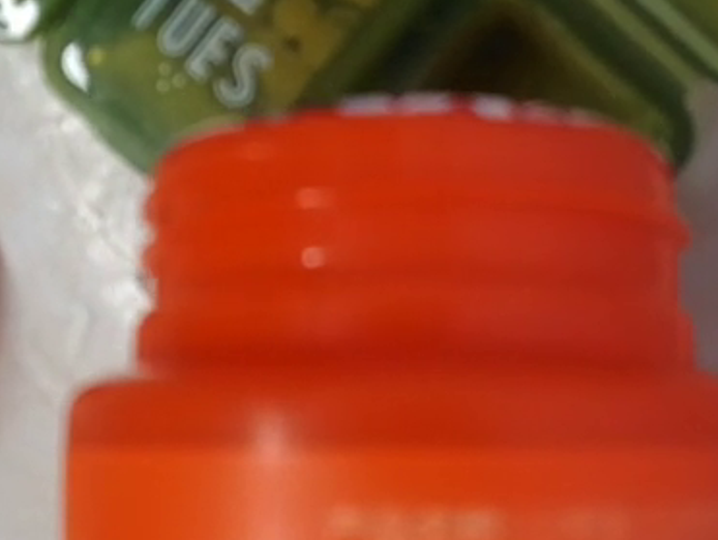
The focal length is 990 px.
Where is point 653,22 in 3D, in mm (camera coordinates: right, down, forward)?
(29, -24, 93)

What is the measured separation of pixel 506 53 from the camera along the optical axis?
0.309 feet

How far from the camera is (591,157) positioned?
60mm

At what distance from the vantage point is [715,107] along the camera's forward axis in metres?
0.11

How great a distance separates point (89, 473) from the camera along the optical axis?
0.06 metres

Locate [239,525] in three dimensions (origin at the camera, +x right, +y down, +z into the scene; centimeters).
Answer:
(-0.6, 1.3, 5.0)

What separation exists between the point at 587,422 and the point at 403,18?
54 mm

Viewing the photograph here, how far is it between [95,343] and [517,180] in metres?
0.09

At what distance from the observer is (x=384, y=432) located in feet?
0.16

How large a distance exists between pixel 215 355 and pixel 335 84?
42 millimetres

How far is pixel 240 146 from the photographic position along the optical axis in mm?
62

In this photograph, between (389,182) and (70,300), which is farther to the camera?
(70,300)

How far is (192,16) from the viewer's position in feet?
0.31

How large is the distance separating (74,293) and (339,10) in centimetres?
5.9

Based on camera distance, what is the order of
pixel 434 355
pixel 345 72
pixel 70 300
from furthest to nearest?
pixel 70 300, pixel 345 72, pixel 434 355

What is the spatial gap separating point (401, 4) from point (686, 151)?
0.03m

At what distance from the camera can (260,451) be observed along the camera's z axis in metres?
0.05

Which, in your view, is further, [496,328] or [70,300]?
[70,300]

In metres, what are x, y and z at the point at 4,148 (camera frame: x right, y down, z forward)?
(-0.047, -0.017, 0.128)

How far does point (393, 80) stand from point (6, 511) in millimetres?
90

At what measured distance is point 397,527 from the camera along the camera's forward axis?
0.05 metres

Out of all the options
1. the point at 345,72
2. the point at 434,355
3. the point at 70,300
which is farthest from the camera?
the point at 70,300

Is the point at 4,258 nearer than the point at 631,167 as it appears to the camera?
No
